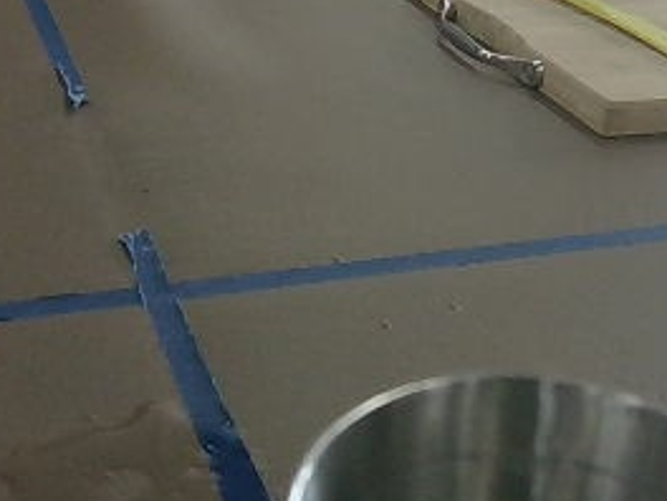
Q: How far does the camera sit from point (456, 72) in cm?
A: 57.6 centimeters
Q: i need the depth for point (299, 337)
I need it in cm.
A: 35.6 centimeters
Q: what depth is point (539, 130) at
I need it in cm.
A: 51.5 centimeters
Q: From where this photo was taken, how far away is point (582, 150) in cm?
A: 49.8 centimeters
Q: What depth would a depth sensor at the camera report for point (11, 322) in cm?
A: 35.4 centimeters
